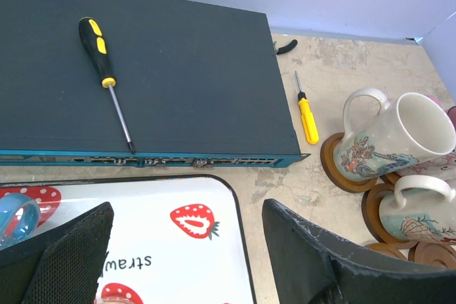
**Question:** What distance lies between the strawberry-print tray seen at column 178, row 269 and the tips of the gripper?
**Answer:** 23.2cm from the fingertips.

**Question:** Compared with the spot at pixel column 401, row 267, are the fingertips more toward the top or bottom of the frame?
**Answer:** The fingertips are closer to the top edge than the spot at pixel column 401, row 267.

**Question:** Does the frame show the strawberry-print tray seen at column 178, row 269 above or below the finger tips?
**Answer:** The strawberry-print tray seen at column 178, row 269 appears below the finger tips in the frame.

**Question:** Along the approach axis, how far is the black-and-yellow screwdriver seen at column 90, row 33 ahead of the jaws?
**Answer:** 28.7cm in the pointing direction.

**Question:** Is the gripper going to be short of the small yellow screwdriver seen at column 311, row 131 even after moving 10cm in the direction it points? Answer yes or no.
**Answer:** yes

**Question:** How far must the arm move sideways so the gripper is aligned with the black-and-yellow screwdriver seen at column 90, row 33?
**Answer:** About 14.1cm to the left.

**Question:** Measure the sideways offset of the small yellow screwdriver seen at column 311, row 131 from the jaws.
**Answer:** Should be 19.0cm to the right.

